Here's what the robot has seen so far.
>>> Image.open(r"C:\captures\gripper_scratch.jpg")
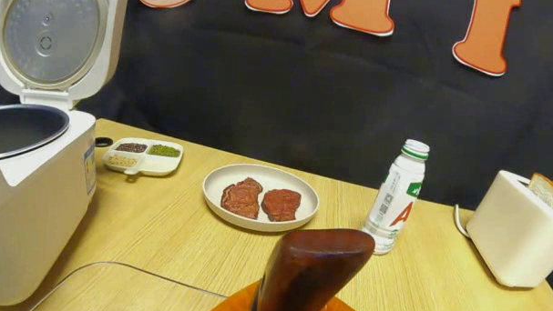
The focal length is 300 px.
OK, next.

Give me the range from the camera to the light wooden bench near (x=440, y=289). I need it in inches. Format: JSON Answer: {"answer_in": 12.8}
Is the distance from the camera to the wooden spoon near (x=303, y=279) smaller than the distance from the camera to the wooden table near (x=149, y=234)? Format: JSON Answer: {"answer": true}
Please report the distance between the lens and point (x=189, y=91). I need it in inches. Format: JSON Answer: {"answer_in": 30.0}
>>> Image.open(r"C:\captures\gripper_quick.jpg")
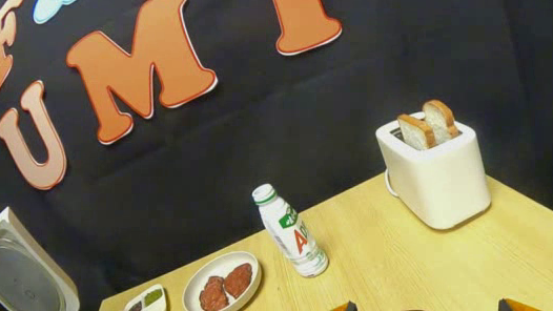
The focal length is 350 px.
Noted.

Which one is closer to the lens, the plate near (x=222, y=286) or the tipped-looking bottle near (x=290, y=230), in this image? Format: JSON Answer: {"answer": "tipped-looking bottle"}
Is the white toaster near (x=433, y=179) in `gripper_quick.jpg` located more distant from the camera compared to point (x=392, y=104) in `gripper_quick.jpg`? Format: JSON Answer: {"answer": false}
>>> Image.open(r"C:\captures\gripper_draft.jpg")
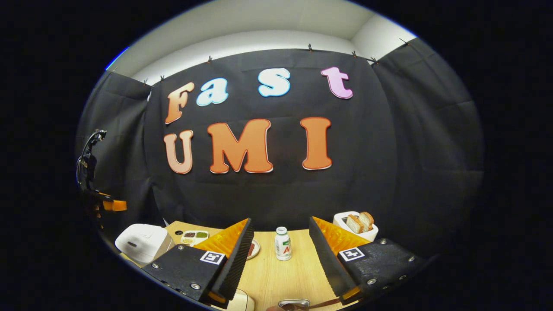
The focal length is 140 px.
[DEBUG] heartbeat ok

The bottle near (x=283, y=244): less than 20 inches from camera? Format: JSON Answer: {"answer": true}
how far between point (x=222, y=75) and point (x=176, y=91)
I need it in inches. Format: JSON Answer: {"answer_in": 16.6}
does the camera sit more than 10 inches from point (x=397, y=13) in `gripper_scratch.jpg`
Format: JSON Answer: {"answer": true}
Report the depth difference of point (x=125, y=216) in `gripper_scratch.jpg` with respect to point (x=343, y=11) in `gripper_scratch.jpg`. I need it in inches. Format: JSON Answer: {"answer_in": -8.1}
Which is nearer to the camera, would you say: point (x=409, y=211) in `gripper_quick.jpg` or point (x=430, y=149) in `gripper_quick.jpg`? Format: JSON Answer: {"answer": "point (x=430, y=149) in `gripper_quick.jpg`"}
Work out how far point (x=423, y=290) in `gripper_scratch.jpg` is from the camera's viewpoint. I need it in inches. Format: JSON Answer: {"answer_in": 12.7}
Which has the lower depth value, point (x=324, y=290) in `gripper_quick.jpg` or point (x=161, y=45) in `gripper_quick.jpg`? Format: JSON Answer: {"answer": "point (x=324, y=290) in `gripper_quick.jpg`"}
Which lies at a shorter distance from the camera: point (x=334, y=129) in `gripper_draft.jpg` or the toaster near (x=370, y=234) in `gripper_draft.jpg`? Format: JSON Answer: {"answer": "toaster near (x=370, y=234) in `gripper_draft.jpg`"}
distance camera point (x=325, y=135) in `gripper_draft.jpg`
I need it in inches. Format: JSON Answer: {"answer_in": 28.1}
